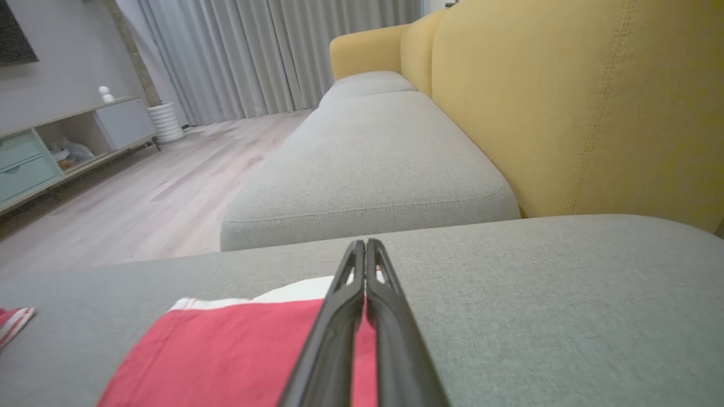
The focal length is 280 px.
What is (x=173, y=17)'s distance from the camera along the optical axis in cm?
286.2

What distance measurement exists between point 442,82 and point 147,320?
1.180 m

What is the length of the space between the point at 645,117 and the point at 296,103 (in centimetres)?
346.7

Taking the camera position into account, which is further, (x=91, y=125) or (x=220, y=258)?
(x=91, y=125)

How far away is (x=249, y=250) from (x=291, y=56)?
339.5 centimetres

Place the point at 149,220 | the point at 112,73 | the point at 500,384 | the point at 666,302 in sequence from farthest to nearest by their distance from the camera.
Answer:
the point at 112,73, the point at 149,220, the point at 666,302, the point at 500,384

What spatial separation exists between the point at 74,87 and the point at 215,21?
1.512 metres

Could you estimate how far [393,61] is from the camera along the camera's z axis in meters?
2.313

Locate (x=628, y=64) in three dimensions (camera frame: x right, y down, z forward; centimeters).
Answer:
(32.5, -19.9, 32.5)

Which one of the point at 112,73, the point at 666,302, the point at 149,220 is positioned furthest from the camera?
the point at 112,73

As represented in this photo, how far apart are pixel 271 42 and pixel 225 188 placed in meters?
2.318

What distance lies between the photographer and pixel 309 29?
115.49 inches

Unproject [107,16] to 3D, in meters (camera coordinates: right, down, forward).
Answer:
(-2.361, -1.953, 2.423)

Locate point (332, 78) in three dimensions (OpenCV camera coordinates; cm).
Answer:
(-34.1, -169.4, 318.2)

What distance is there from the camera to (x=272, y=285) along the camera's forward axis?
27.3cm

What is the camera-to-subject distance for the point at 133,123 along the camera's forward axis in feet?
7.449

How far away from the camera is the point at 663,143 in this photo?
36.0 cm

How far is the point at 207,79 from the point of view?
3182 millimetres

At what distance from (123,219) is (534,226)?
5.886 feet

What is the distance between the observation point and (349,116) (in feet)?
3.093

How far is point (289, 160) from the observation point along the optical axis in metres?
0.647

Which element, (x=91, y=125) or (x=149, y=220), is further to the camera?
(x=91, y=125)

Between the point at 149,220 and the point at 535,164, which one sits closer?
the point at 535,164
